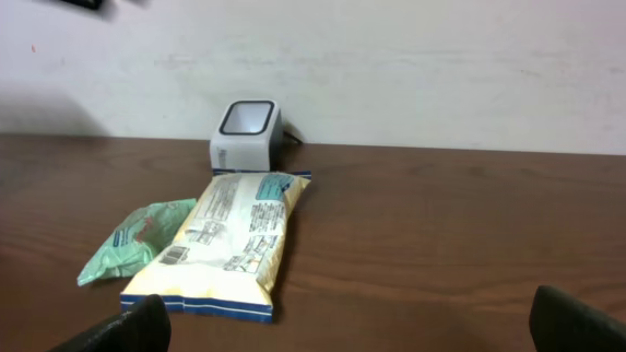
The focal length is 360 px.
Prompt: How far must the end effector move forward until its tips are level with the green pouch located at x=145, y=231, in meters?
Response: around 0.231 m

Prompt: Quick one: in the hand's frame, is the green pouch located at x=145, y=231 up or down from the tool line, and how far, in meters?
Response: 0.107 m down

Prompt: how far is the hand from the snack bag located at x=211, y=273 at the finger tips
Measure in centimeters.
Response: around 23.2 cm

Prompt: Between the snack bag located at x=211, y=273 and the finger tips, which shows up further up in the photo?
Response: the snack bag located at x=211, y=273

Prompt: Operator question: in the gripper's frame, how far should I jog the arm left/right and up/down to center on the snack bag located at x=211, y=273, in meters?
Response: 0.112 m left; 0.112 m down

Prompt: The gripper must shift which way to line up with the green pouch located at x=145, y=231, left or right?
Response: left

